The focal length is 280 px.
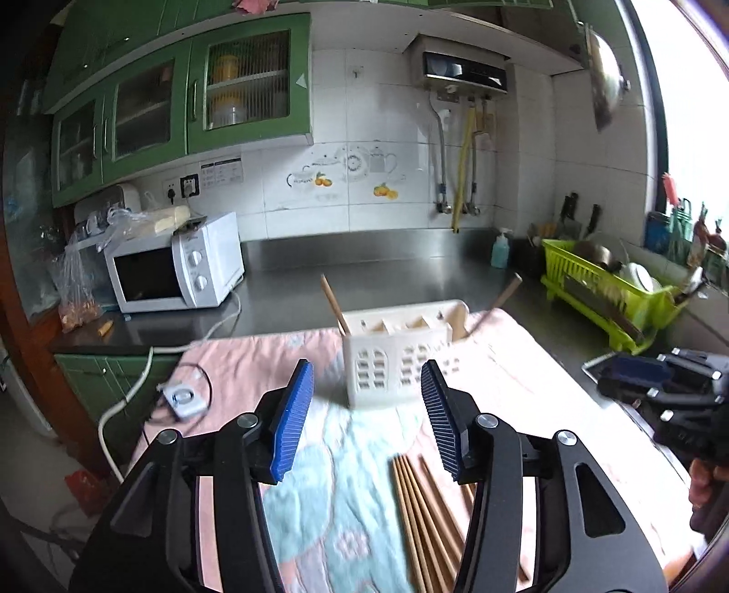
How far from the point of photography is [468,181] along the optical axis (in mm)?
1063

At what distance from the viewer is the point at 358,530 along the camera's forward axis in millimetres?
235

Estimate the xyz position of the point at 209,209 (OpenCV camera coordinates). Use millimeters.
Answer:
(-634, -342, 963)

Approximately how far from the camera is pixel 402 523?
0.24 meters

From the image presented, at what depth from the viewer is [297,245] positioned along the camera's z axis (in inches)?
42.44

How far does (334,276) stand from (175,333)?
22.32 inches

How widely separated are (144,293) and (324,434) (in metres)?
0.78

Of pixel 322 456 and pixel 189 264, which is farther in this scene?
pixel 189 264

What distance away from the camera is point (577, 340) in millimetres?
570

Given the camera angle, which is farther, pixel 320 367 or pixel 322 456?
pixel 320 367

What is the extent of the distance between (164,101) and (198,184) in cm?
41.9

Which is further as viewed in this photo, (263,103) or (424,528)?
(263,103)

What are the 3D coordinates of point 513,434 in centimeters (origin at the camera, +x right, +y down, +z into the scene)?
(4.2, 4.0, 6.6)

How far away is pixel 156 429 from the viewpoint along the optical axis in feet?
1.08

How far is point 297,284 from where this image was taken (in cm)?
92.4

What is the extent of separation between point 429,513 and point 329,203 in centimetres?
103.1

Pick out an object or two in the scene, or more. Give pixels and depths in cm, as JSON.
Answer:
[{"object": "small switch box", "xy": [180, 399], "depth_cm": 38.0}, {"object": "wooden chopstick", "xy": [331, 304], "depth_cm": 32.9}, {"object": "green dish rack", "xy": [606, 292], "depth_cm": 52.8}, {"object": "steel counter", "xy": [365, 269], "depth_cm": 105.1}, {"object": "white slotted utensil caddy", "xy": [397, 365], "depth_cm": 38.5}, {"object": "soap bottle", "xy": [500, 249], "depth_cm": 103.0}]

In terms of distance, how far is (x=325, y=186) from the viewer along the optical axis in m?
1.02
